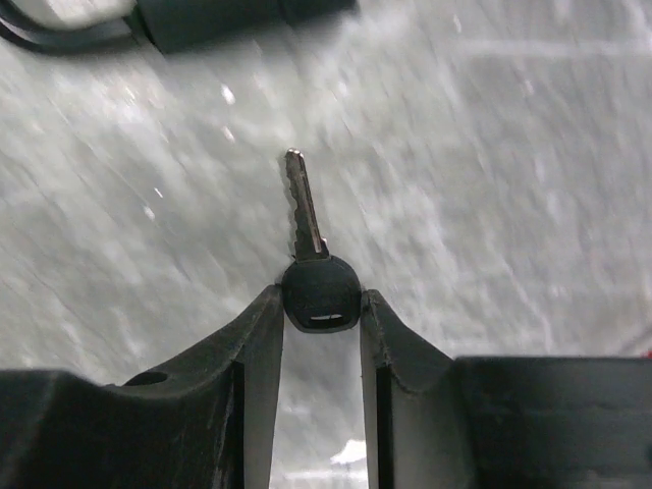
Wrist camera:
1. Tell me the distance from the viewpoint to the surface at (4,132). I need it in cm. Round it.
13 cm
2. In this picture, how far from the camera is the surface at (619,65), in cm? Round it.
13 cm
3. At what distance from the camera does the surface at (603,150) appear, in cm? Round it.
14 cm
4. please estimate depth for the surface at (460,123)
I need it in cm. Round it.
13 cm
5. What is the distance between the surface at (603,150) and the surface at (4,132), measured point to point, in cm? Round it.
18 cm
